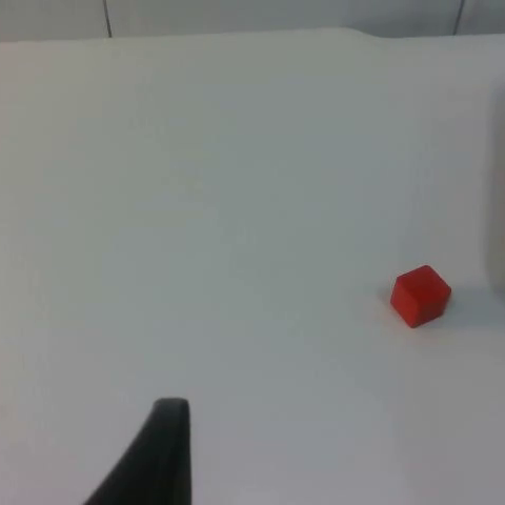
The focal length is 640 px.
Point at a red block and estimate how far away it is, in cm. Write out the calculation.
Pixel: (421, 294)
Edge pixels: (403, 274), (438, 317)
Size in pixels = √((438 - 403)² + (317 - 274)²) = 55 px
Physical size ≈ 4.2 cm
Depth = focal length × physical size / size in pixels = 640 × 4.2 / 55 = 48.9 cm
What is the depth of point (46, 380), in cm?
45.6
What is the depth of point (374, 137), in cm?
61.7
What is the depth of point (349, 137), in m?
0.62
